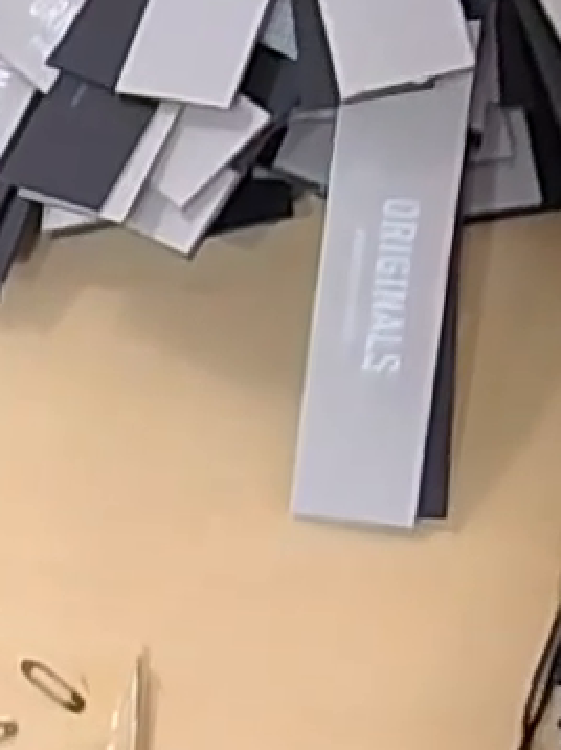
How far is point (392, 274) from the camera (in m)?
0.34
